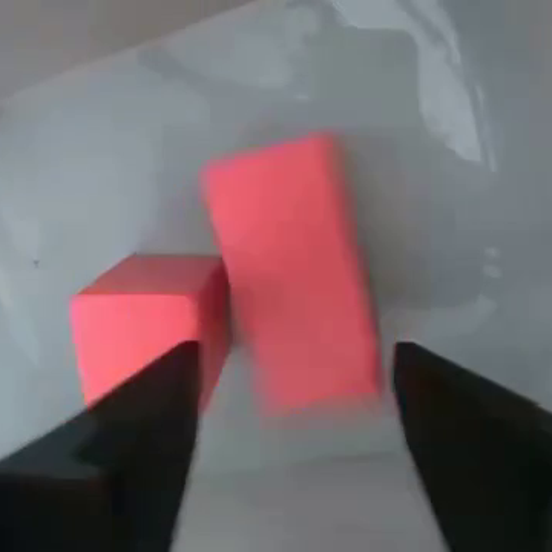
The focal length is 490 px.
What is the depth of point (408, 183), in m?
0.12
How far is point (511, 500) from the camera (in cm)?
6.5
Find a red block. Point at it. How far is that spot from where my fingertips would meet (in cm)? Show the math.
Where the fingertips would meet: at (305, 354), depth ≈ 10.9 cm
Red block: at (275, 189), depth ≈ 10.2 cm
Ahead = object depth - fingertip depth = 10.2 - 10.9 = -0.7 cm
Right of the fingertips ≈ -0.7 cm
Down from the fingertips ≈ -3.5 cm
Distance = √(ahead² + right² + down²) = √((-0.7)² + (-0.7)² + (-3.5)²) = 3.6 cm
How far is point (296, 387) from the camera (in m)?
0.11
